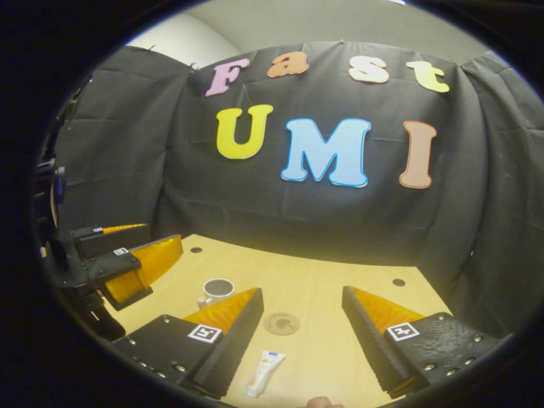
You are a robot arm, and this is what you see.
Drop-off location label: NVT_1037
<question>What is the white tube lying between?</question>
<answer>The white tube lies between the two dark jaws of the gripper in the foreground.</answer>
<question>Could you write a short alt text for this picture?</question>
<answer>A fisheye view of robot grippers over a table, with colorful letters spelling "Fast UMI" on a black backdrop.</answer>
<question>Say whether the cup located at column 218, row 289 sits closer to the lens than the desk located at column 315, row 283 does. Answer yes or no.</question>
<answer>yes</answer>
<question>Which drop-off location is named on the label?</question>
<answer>The drop-off location is NVT_1037.</answer>
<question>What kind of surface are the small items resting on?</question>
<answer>A light wooden tabletop</answer>
